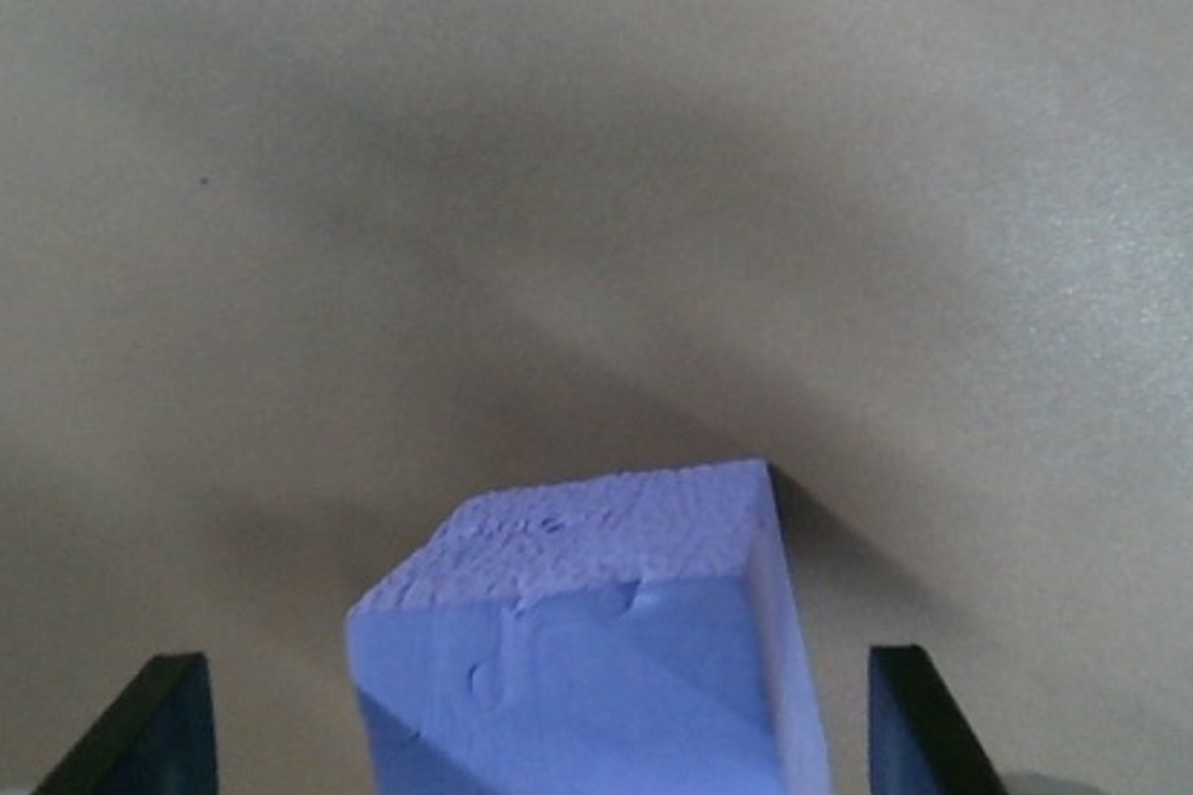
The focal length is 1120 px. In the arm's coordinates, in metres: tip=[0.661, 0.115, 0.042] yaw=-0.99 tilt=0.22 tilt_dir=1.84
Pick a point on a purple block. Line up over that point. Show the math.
Purple block: at (583, 669)
Spot straight below the gripper: (544, 663)
Gap right in the image: about 0.010 m
Gap up in the image: about 0.006 m
Image right, in the arm's axes = (cos(yaw), sin(yaw)) = (cos(-0.99), sin(-0.99)) = (0.549, -0.836)
Image up, in the arm's axes = (-sin(yaw), cos(yaw)) = (0.836, 0.549)
Move = gap right * image right + gap up * image up = 0.010 * (0.549, -0.836) + 0.006 * (0.836, 0.549) = (0.011, -0.005) m
Target = tip + move = (0.661, 0.115) + (0.011, -0.005) = (0.672, 0.110) m
Length of the move = sqrt(0.011^2 + (-0.005)^2) = 0.012 m
Lined up before the move (within 0.02 m)? 0.012 < 0.02, so yes
